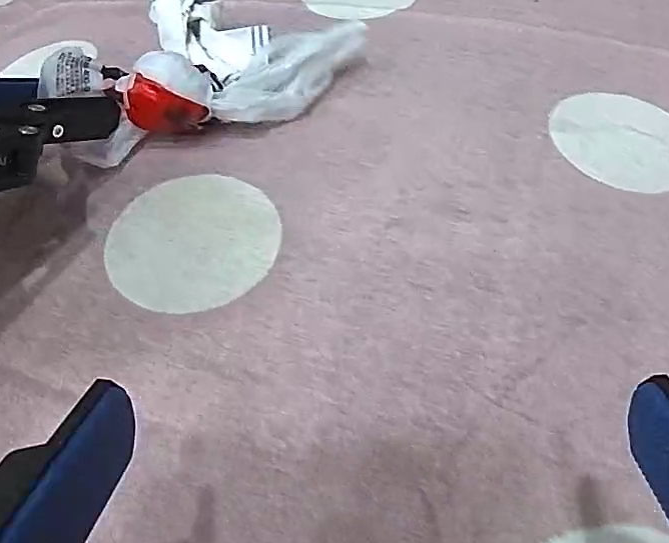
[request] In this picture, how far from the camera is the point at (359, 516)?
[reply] 156 mm
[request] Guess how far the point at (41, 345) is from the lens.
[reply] 200 mm
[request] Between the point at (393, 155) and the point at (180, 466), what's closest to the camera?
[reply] The point at (180, 466)
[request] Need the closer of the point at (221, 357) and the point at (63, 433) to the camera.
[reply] The point at (63, 433)
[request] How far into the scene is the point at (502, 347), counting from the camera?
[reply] 185 mm
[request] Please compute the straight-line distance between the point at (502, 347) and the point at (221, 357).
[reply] 88 mm
